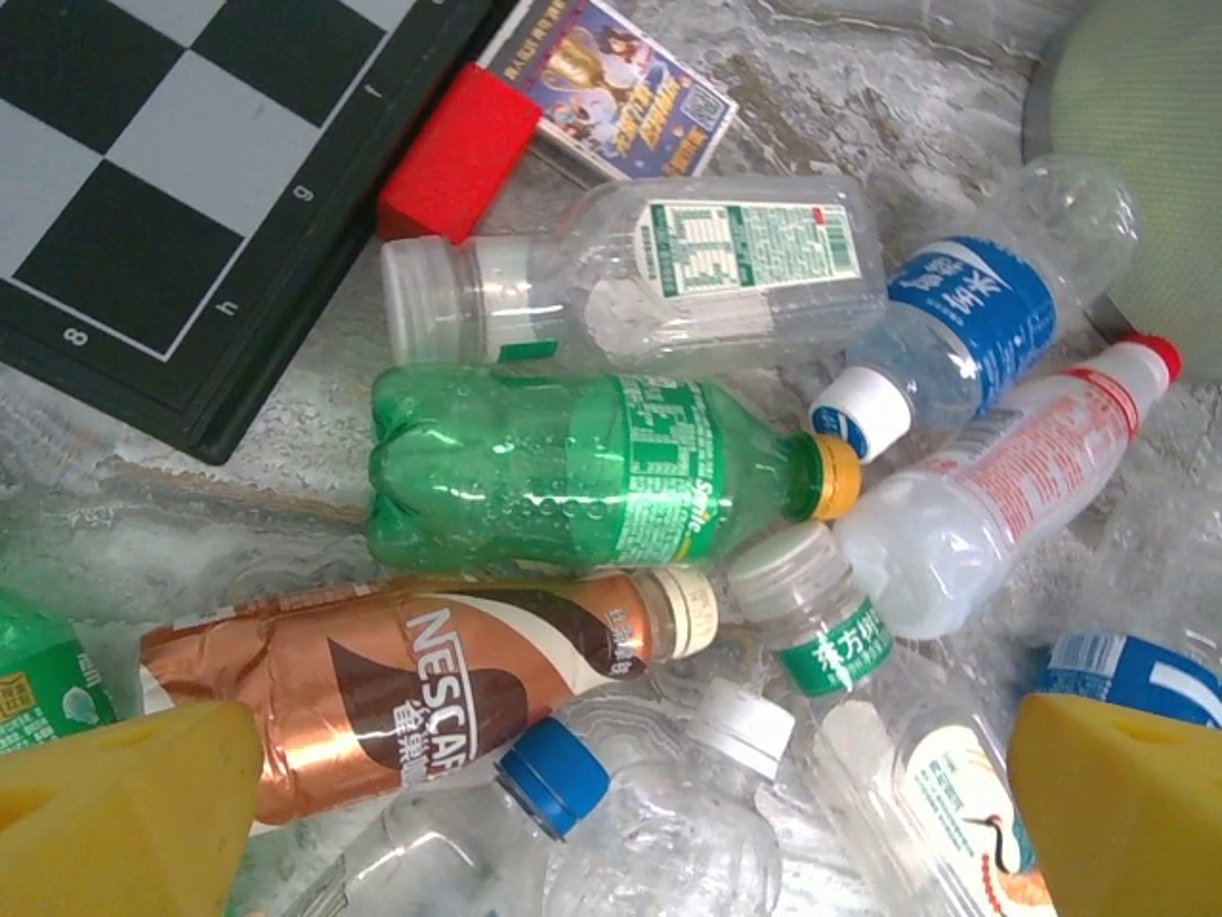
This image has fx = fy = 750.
what move in the camera's directions, left/right, up/down and forward/back, gets the green bottle at pixel 566,472 to where the red block at pixel 455,167 is?
A) 1.5 in left / 3.8 in up / 1.1 in forward
B) 1.5 in left / 3.8 in down / 1.1 in forward
C) 1.5 in right / 3.8 in up / 1.1 in forward
D) 1.5 in right / 3.8 in down / 1.1 in forward
A) 1.5 in left / 3.8 in up / 1.1 in forward
Down or up in the picture: which way must the green bottle at pixel 566,472 go to end up at the chessboard at pixel 197,148?
A) up
B) down
A) up
Is the green bottle at pixel 566,472 more than 1 in wide?
A) Yes
B) No
A) Yes
The chessboard at pixel 197,148: which way does the green bottle at pixel 566,472 have to move to get there, right or left?
A) right
B) left
B) left
With the brown Nescafe bottle at pixel 379,686 as the goal, is the required motion of the green bottle at pixel 566,472 to the left or to the right in the image?
A) left
B) right
A) left
